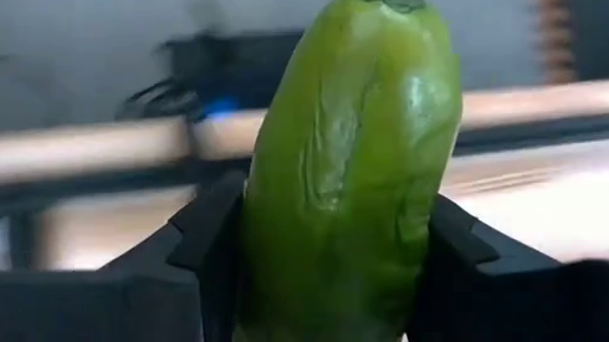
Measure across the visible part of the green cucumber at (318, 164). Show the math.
Actual size ≈ 3.6 cm
Opposite edges: (255, 148), (437, 194)
Size in the image = √((437 − 255)² + (194 − 148)²) = 188 px
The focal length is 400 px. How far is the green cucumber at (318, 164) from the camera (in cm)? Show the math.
Depth = focal length × actual size / size in the image = 400 × 3.6 / 188 = 7.7 cm
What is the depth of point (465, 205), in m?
0.288
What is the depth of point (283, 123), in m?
0.076
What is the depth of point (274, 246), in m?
0.077
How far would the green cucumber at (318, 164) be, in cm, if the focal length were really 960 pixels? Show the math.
Depth = focal length × actual size / size in the image = 960 × 3.6 / 188 = 18.4 cm
